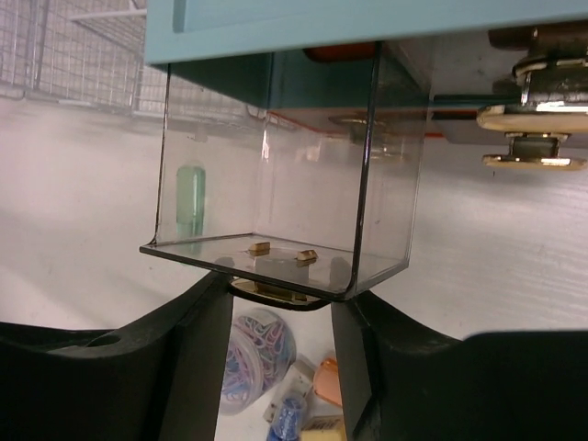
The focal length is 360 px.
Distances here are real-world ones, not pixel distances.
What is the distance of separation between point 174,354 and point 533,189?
197 millimetres

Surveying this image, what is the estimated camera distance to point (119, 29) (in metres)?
0.348

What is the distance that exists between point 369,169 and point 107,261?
36.2 cm

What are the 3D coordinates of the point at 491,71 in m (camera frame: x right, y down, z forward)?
(0.057, -0.044, 0.104)

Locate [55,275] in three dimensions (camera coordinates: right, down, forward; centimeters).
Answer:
(-28.9, 6.3, 43.2)

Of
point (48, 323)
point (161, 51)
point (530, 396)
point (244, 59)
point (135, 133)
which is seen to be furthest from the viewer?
point (48, 323)

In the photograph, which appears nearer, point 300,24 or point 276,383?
point 300,24

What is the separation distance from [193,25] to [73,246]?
38.2cm

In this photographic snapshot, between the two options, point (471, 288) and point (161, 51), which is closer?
point (161, 51)

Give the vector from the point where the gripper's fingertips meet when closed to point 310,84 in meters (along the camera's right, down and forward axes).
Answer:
(0.012, -0.083, 0.018)

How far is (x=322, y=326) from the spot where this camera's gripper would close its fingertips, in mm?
124

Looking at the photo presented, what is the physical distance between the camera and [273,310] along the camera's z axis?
28.0 centimetres

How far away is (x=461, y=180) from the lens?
209mm

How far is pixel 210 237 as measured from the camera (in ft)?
0.501

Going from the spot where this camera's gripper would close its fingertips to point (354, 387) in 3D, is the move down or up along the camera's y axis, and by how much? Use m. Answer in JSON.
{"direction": "down", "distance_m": 0.024}

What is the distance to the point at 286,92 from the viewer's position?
17.4 centimetres

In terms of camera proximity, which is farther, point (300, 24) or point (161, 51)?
point (161, 51)

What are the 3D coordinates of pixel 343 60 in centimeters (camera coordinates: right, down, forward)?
(2.0, -7.0, 15.6)

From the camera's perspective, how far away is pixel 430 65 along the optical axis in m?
0.108

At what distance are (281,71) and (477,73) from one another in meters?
0.095

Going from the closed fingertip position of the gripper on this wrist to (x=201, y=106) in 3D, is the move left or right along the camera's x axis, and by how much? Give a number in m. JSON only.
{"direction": "left", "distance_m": 0.032}

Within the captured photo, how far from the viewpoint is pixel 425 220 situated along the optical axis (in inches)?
8.67

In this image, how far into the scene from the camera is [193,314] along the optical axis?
0.300ft

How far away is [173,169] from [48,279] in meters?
0.415

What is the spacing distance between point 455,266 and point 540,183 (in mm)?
63

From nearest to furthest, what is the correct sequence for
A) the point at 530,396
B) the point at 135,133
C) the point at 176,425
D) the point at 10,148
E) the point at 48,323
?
the point at 530,396, the point at 176,425, the point at 135,133, the point at 48,323, the point at 10,148

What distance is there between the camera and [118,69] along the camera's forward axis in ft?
1.175
